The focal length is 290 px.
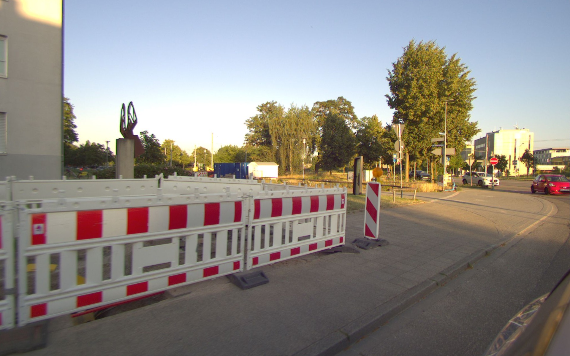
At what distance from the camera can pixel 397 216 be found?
886 centimetres

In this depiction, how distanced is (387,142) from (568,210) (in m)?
14.1

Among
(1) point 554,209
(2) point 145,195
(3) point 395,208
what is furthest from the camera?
(1) point 554,209

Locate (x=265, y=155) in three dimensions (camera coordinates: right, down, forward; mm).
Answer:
(-2547, -2962, 48720)

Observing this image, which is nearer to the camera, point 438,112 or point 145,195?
point 145,195

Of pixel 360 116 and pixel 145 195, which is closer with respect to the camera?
pixel 145 195

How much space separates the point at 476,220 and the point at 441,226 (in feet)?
6.46

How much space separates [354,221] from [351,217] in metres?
0.53

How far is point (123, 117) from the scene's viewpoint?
16.0 metres

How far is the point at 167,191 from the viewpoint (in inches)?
234

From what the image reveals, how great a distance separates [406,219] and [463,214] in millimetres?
2907

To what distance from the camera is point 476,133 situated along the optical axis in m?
33.2

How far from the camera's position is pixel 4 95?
10.7 meters

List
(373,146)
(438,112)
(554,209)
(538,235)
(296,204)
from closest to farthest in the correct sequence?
1. (296,204)
2. (538,235)
3. (554,209)
4. (438,112)
5. (373,146)

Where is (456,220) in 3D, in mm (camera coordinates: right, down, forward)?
(5053, 1286, 8495)

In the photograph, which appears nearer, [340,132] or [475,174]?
[475,174]

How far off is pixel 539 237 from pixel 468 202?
7287 millimetres

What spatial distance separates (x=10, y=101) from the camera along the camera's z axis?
10.8 m

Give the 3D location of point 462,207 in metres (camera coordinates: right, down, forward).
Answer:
(7.26, 1.26, 11.80)

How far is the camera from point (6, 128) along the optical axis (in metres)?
10.8

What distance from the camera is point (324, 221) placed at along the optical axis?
7813mm

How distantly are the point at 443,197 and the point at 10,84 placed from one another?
1980cm

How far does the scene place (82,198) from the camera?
511 centimetres
